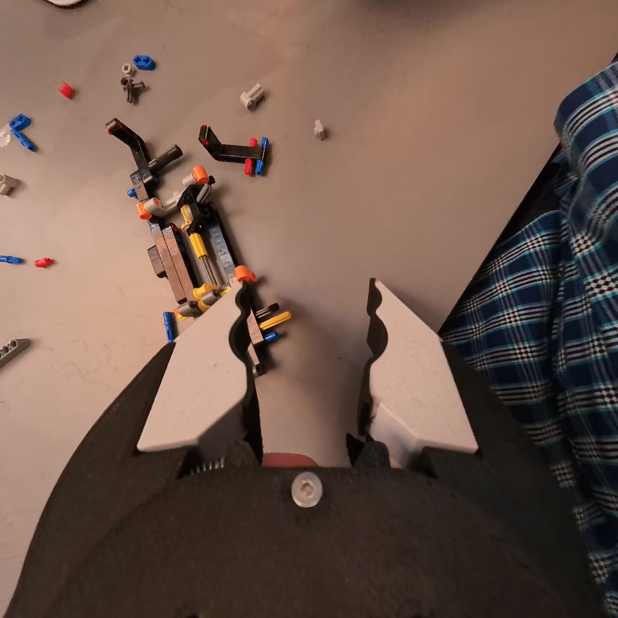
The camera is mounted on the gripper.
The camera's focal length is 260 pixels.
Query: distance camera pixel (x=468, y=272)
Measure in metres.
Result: About 0.154 m
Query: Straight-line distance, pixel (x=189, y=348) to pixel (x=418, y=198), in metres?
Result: About 0.155 m
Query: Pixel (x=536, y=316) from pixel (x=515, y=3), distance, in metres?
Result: About 0.189 m
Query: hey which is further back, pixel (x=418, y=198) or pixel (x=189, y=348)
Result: Pixel (x=418, y=198)
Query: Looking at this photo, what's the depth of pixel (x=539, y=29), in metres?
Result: About 0.154 m
